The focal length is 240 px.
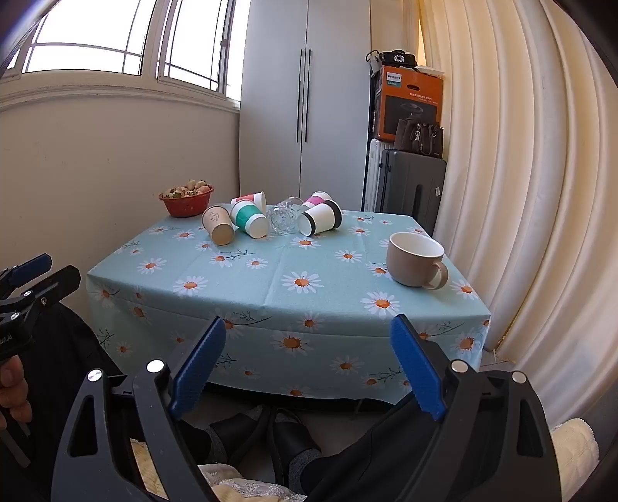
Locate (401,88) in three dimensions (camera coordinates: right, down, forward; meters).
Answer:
(0.626, -1.098, 1.169)

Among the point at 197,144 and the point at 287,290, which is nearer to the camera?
the point at 287,290

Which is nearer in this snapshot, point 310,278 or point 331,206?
point 310,278

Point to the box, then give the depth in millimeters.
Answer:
(411, 106), 1220 millimeters

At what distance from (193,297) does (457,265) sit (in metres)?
1.263

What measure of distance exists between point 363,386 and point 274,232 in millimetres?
403

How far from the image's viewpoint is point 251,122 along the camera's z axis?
1.637 m

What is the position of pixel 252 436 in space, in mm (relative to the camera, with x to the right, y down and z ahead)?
(-119, 396, 401)

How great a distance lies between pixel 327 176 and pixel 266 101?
79.4 centimetres

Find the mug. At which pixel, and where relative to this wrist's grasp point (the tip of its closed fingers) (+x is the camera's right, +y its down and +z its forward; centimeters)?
(415,259), offset (16.9, -3.2, 21.1)

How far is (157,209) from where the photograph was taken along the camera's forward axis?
0.946 metres

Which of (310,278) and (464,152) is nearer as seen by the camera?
(310,278)

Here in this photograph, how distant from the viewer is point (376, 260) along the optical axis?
0.467m

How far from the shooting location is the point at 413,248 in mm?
408

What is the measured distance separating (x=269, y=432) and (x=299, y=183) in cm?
173.1

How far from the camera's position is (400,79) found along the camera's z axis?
3.722 ft

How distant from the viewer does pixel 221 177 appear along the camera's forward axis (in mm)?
1609

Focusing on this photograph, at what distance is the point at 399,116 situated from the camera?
127.4 centimetres

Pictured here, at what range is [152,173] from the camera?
2.814 ft
